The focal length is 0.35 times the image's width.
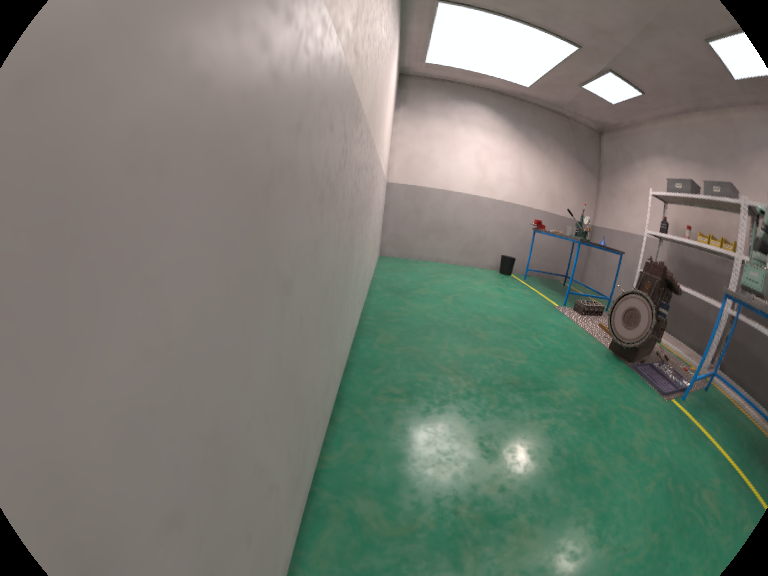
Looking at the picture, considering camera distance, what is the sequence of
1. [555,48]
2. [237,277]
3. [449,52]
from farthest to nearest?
[449,52]
[555,48]
[237,277]

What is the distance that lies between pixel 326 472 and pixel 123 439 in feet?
2.418

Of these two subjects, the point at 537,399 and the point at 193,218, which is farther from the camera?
the point at 537,399

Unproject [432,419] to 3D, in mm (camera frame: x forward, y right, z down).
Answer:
(936, 188, 510)

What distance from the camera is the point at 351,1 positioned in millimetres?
358

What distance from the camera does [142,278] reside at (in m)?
0.116

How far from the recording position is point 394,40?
1534mm

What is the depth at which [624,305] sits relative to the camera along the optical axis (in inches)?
55.84

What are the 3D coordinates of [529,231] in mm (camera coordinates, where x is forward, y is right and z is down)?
(3748, 2317, -900)

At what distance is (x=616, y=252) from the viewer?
2.313 metres

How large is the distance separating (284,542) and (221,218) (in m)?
0.616

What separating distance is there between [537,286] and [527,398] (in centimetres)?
270.9

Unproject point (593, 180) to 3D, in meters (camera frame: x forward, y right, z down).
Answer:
(3.388, 3.672, -1.884)

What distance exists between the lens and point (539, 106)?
10.173 ft

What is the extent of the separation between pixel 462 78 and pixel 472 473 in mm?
4419

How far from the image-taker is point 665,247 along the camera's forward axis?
6.681 ft

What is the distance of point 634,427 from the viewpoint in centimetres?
75.8

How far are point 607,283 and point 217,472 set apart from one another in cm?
486.9

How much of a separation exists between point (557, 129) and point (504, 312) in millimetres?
3508

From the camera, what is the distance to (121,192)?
8.8 centimetres

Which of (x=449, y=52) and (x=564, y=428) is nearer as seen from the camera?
(x=564, y=428)

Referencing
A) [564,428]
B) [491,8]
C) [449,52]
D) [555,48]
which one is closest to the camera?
[564,428]

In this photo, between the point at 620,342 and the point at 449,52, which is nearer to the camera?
the point at 620,342
